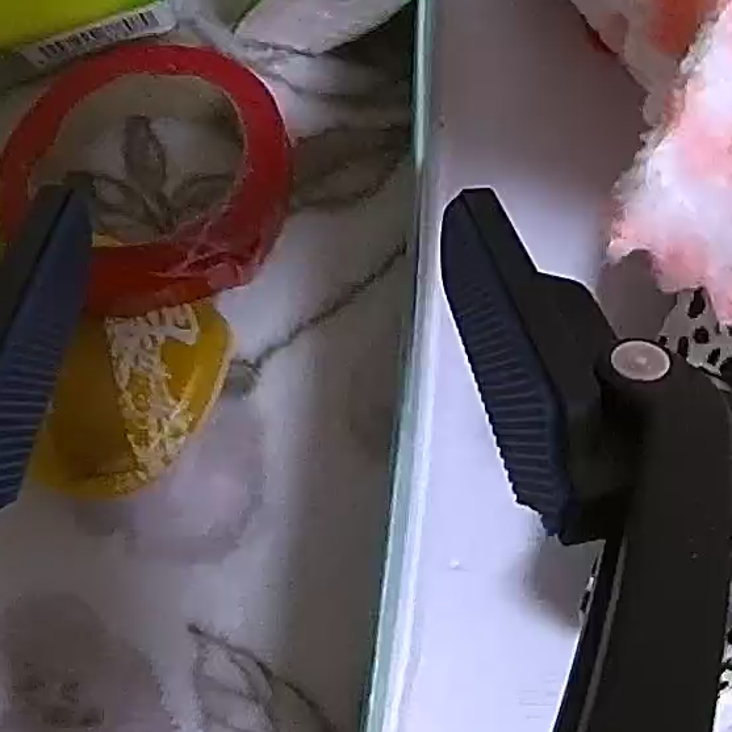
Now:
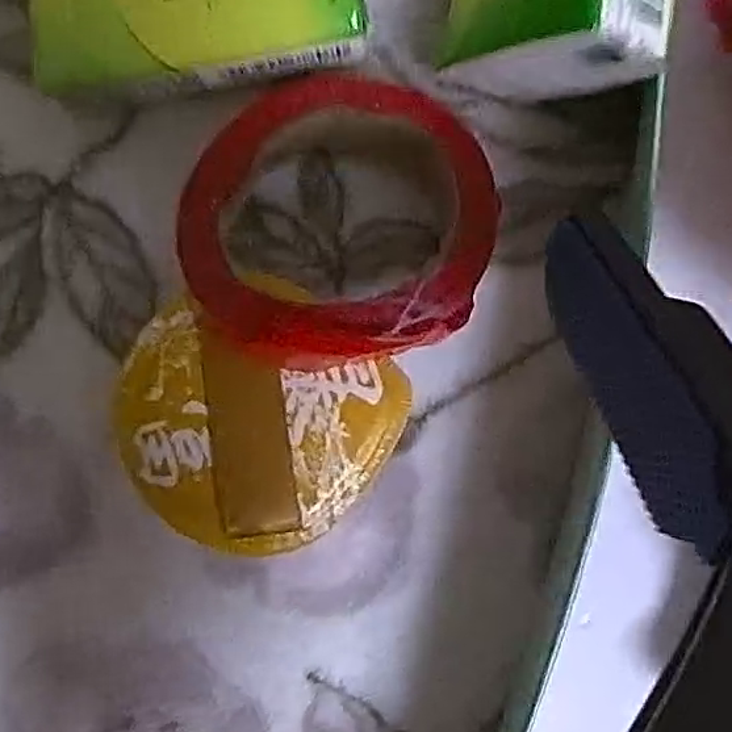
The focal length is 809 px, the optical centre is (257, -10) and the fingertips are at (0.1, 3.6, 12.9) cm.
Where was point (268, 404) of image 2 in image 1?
[97, 351]
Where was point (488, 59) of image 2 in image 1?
[263, 11]
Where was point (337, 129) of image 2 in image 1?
[145, 94]
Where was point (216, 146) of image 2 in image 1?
[29, 117]
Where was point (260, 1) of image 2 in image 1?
out of view
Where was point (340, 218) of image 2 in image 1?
[163, 178]
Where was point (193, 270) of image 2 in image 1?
[9, 229]
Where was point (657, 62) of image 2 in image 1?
out of view
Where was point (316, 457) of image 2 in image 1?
[143, 398]
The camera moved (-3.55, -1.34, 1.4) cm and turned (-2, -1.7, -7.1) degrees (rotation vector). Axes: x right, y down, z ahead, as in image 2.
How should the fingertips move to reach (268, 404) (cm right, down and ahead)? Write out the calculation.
Match in image 1: (97, 351)
Lens distortion: too large to triangulate
Depth by eye ≈ 12.6 cm
Right of the camera ≈ 0.2 cm
Down from the camera ≈ 7.1 cm
Offset = (right, down, depth) − fingertips = (0.2, 7.1, 12.6) − (0.1, 3.6, 12.9) = (0.1, 3.5, -0.3) cm
Between the fingers? no
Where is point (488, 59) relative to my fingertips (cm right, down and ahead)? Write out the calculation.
Match in image 1: (263, 11)
Lens distortion: small
Corrected for the turn = (263, 11) rotated by (2, 1.7, 7.1) degrees = (286, -15)
Disparity in x = 286 − 488 = -202 px
Pixels from centre = 286 − 257 = 29 px
Depth = (focal length × move right − pixels from centre × move ahead) ÷ disparity = (809 × (-3.55) − 29 × 1.4) ÷ (-202) = (-2871.95 − 40.6) ÷ (-202) = -2912.55 ÷ (-202) = 14.4 cm
Right of the camera = (x − centre x) × depth ÷ focal length = (488 − 257) × 14.4 ÷ 809 = 4.1 cm
Down from the camera = (y − centre y) × depth ÷ focal length = (59 − (-10)) × 14.4 ÷ 809 = 1.2 cm
Offset = (right, down, depth) − fingertips = (4.1, 1.2, 14.4) − (0.1, 3.6, 12.9) = (4.0, -2.4, 1.5) cm
Between the fingers? no
